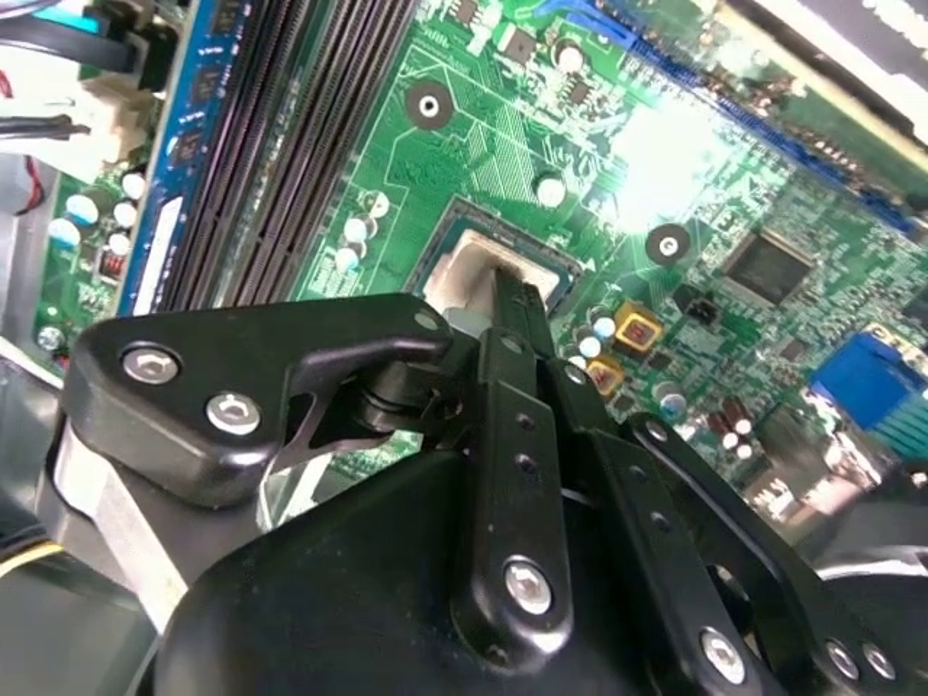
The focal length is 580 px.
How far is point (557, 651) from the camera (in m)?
0.062
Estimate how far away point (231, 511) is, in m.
0.073
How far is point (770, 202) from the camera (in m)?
0.154
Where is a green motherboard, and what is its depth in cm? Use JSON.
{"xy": [516, 119], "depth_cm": 14.5}
